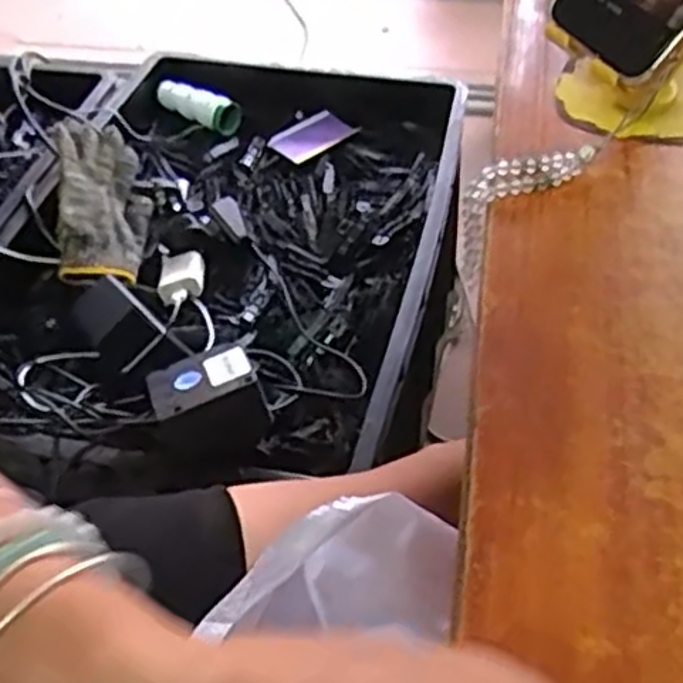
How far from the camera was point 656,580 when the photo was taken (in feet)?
0.883

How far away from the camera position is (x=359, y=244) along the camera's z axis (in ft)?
2.908

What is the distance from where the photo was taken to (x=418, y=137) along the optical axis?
104.3 cm

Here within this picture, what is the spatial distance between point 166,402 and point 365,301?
25.3cm

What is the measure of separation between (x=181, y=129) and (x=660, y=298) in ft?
2.664

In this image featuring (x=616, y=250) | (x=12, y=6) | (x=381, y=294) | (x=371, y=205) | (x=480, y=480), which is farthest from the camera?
(x=12, y=6)

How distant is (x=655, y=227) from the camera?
1.246ft

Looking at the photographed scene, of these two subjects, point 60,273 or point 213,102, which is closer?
point 60,273

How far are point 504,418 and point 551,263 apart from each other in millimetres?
93

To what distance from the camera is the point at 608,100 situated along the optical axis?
1.483ft

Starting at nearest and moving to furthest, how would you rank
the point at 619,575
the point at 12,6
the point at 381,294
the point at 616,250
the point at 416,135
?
the point at 619,575, the point at 616,250, the point at 381,294, the point at 416,135, the point at 12,6

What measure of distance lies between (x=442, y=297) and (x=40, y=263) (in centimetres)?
52.2

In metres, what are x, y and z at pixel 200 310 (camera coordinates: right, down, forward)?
(-0.134, -0.032, 0.837)

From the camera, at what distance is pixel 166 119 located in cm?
105.7

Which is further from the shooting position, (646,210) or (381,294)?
(381,294)

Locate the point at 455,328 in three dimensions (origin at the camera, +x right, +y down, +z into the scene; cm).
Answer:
(15.5, -1.8, 113.6)

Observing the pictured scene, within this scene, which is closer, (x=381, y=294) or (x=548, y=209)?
(x=548, y=209)

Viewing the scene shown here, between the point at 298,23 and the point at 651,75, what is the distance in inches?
58.69

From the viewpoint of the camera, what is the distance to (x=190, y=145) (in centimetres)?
102.7

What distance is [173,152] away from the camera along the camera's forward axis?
3.314 ft

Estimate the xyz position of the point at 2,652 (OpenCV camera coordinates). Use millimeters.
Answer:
(-82, 76, 224)

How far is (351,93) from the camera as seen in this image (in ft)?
3.391

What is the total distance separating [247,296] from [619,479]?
59.9 cm
